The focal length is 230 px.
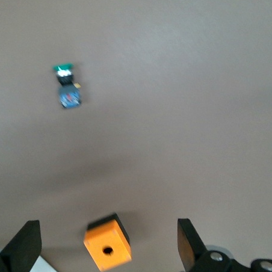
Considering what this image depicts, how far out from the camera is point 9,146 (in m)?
0.464

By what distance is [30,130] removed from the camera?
1.508ft

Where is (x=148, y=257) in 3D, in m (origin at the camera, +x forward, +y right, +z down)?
(0.550, 0.029, 0.290)

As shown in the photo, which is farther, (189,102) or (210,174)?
(210,174)

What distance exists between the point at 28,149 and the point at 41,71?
16.0 cm

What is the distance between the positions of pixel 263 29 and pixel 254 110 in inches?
6.05

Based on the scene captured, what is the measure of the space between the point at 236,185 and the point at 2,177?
0.507 m

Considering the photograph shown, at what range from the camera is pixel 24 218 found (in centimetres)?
50.3

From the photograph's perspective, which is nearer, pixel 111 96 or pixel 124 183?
pixel 111 96

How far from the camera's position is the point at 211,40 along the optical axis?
1.457 ft

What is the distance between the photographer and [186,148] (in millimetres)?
491

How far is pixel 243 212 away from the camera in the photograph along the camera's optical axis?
1.761 feet

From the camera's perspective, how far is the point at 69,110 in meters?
0.457

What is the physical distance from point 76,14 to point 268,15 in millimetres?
353

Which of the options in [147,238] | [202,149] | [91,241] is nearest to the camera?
[91,241]

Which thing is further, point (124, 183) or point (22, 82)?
point (124, 183)

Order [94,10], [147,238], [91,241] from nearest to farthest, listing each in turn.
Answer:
[94,10], [91,241], [147,238]

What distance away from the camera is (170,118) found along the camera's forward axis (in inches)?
18.68

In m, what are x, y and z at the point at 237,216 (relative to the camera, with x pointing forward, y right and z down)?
(0.539, 0.233, 0.185)

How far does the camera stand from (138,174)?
0.498 m

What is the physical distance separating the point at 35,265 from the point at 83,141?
29.1 cm

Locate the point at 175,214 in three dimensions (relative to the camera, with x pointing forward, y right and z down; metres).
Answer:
(0.526, 0.088, 0.176)

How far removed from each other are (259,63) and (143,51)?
224mm
